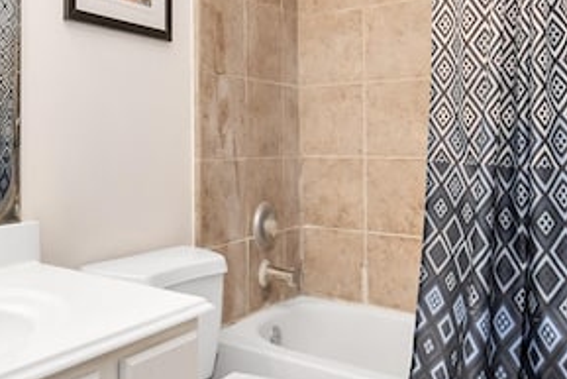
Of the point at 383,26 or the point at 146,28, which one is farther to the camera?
the point at 383,26

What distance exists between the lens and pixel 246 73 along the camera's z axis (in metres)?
2.10

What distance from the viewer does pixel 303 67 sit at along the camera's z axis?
97.1 inches

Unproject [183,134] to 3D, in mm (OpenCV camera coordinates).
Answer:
(-328, -179, 1821)

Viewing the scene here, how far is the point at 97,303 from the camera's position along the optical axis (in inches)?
37.1

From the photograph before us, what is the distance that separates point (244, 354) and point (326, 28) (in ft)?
4.42

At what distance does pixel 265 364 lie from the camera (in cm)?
178

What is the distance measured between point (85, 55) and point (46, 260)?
541 mm

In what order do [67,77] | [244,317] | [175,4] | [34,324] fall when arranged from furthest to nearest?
1. [244,317]
2. [175,4]
3. [67,77]
4. [34,324]

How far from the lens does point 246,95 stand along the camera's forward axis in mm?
2100

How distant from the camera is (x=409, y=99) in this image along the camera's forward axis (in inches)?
90.6

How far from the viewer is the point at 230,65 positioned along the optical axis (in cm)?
200

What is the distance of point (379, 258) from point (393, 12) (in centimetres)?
94

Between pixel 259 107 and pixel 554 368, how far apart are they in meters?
1.19

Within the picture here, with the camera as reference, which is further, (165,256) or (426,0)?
(426,0)

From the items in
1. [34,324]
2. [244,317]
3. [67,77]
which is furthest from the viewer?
[244,317]

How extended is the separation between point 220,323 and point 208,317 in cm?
22

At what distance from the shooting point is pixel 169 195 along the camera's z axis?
69.2 inches

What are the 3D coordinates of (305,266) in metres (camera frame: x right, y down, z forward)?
(0.07, 0.31, 2.50)

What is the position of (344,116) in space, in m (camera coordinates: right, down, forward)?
(0.22, -0.30, 2.41)

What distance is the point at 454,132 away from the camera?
63.6 inches

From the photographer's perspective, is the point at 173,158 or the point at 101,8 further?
the point at 173,158

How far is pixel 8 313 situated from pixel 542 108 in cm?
127
